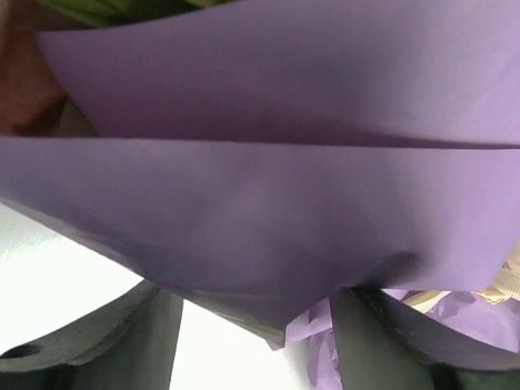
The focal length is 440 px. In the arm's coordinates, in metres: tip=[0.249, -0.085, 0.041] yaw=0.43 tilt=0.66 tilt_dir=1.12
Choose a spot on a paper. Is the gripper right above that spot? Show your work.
Paper: pixel (323, 116)
Going straight down, the gripper lands at: (214, 228)
Error right in the image ≈ -0.006 m (measured parallel to the ground, though from here the point appears right of the landing spot)
Error up in the image ≈ 0.061 m
Image right, in the arm's axes = (cos(yaw), sin(yaw)) = (cos(0.43), sin(0.43)) = (0.909, 0.417)
Image up, in the arm's axes = (-sin(yaw), cos(yaw)) = (-0.417, 0.909)
Move = error right · image right + error up · image up = -0.006 · (0.909, 0.417) + 0.061 · (-0.417, 0.909) = (-0.031, 0.053) m
Target = tip + move = (0.249, -0.085) + (-0.031, 0.053) = (0.218, -0.032) m
Length of the move = √((-0.031)² + 0.053²) = 0.061 m
Lined up (within 0.02 m)? 0.061 ≥ 0.02, so no
